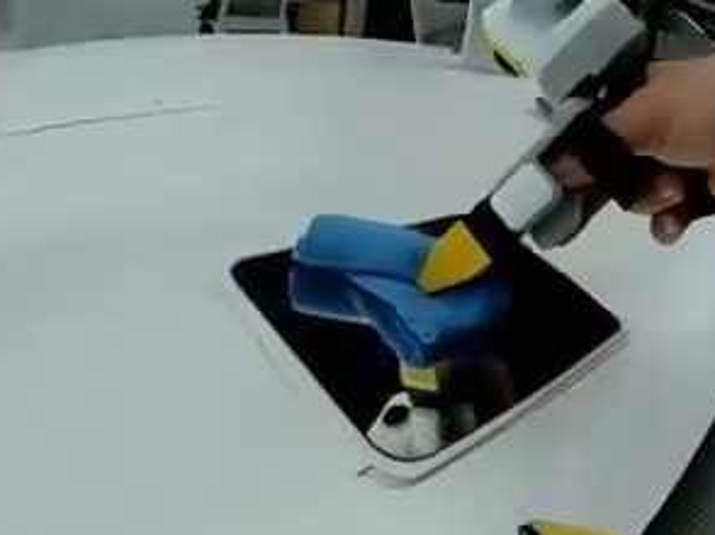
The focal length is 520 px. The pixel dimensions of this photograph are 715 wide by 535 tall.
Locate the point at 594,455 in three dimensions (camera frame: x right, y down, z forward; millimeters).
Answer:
(132, 92, 242)

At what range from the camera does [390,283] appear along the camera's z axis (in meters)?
0.292

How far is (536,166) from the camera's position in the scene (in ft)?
0.770

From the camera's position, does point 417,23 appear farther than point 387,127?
Yes

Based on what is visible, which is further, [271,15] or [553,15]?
[271,15]

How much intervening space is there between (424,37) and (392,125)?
44.31 inches

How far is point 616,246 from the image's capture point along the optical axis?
0.483 metres

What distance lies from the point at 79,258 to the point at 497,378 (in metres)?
0.268

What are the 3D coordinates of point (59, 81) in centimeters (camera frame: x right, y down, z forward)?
(-46.5, -32.5, 70.8)

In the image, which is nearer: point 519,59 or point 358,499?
point 358,499

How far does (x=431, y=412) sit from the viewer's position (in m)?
0.242

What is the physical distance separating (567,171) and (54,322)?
28.0 cm

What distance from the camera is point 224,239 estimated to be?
0.348 metres

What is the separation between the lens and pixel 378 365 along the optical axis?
0.262 m

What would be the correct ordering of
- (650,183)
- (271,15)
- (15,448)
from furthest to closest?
(271,15) > (650,183) > (15,448)

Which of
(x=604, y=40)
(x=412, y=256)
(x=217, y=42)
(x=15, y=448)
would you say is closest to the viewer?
(x=15, y=448)

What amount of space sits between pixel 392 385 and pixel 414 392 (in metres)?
0.012

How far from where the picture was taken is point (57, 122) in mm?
537

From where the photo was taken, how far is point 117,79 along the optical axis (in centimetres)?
72.6

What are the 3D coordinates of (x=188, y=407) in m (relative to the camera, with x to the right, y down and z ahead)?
(-0.076, 0.063, 0.219)

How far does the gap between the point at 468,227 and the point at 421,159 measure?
31.1cm

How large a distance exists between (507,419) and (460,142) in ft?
1.576

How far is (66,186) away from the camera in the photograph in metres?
0.390
